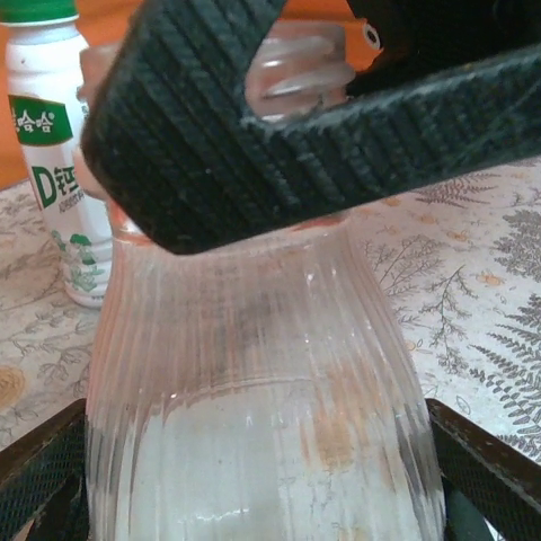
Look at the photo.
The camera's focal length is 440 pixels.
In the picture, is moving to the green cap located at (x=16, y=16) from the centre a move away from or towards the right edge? Away from.
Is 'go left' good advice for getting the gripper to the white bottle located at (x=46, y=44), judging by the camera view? Yes.
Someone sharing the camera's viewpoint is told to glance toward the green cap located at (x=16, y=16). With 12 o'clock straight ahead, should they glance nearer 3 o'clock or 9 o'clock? 9 o'clock.
